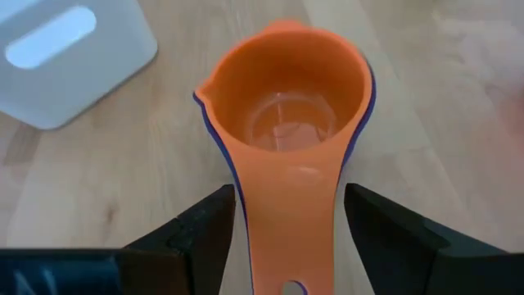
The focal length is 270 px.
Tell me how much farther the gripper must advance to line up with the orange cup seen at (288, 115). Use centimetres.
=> Approx. 6.8 centimetres
